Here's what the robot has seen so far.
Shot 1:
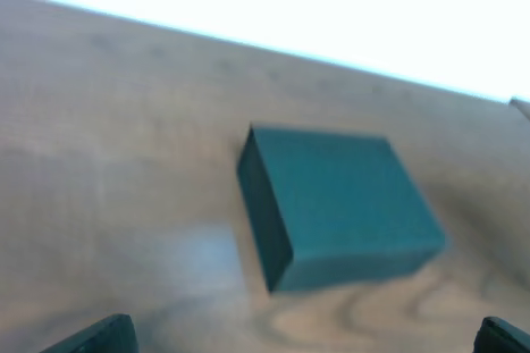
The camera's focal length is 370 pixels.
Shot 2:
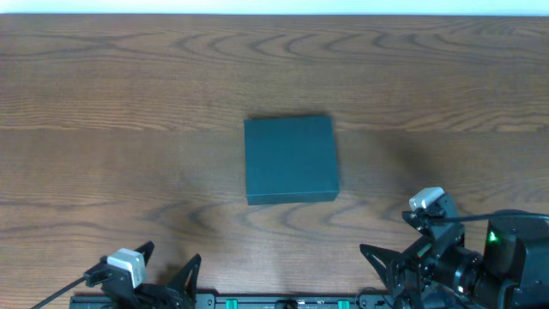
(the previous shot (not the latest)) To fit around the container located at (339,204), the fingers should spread 21 centimetres.
